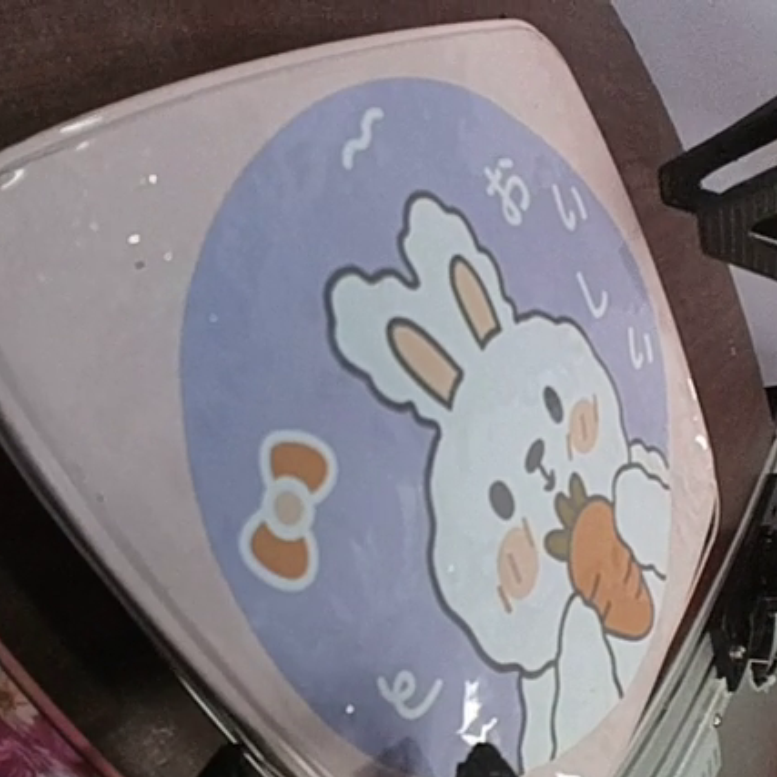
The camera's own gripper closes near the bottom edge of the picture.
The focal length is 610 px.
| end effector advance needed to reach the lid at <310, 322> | 4 centimetres |
